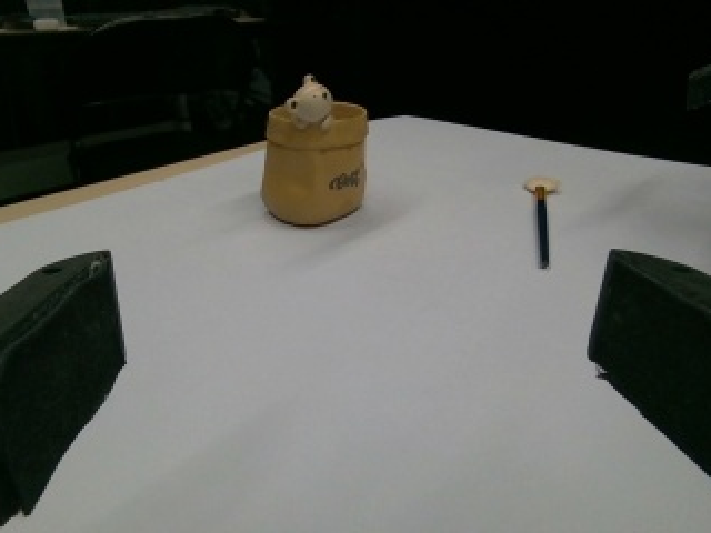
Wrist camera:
Estimate the small pale figurine near column 309, row 103's real width, not how big it looks in the image. Report lengths in centimetres. Format: JSON -> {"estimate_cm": 3.0}
What is the Euclidean distance between the cup near column 314, row 163 and the small pale figurine near column 309, row 103 in centimetres? Format: JSON -> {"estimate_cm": 4.3}
